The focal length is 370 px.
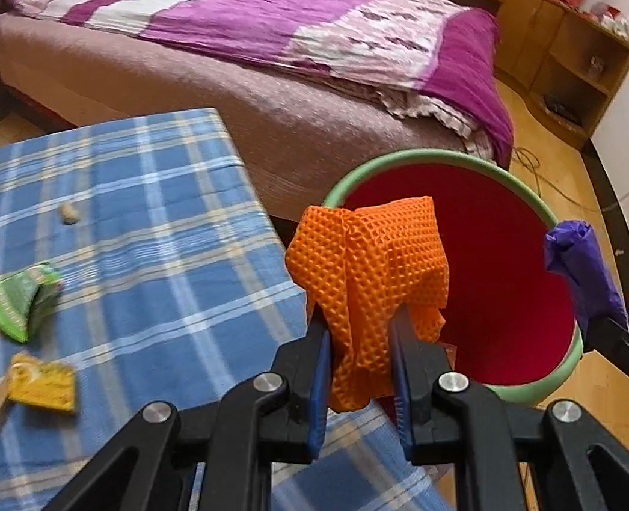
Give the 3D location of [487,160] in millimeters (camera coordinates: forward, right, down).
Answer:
(601, 312, -170)

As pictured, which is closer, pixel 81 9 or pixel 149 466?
pixel 149 466

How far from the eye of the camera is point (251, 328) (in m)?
0.23

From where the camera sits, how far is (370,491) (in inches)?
6.84

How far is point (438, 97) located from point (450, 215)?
32.8 centimetres

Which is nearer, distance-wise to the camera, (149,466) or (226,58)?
(149,466)

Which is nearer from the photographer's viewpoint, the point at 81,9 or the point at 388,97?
the point at 388,97

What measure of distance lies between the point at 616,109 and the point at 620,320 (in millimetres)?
2162

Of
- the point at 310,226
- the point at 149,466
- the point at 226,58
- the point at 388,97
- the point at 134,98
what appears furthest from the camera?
the point at 134,98

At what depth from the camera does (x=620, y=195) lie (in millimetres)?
1283

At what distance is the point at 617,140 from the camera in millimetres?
1394

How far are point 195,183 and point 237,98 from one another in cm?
43.4

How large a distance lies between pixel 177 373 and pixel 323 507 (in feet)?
0.37

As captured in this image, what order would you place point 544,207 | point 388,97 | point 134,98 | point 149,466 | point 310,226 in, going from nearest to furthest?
point 149,466, point 310,226, point 544,207, point 388,97, point 134,98

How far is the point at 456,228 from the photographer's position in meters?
0.38

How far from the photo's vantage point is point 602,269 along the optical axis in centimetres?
14.8

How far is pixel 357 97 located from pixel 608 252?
134.7 cm

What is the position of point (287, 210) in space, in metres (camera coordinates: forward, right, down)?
(0.774, -0.057, -0.093)

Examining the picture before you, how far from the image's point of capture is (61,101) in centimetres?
90.4

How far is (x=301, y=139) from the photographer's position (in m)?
0.66

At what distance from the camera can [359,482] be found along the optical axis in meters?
0.18

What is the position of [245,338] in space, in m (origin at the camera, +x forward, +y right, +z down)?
(0.226, -0.044, 0.052)
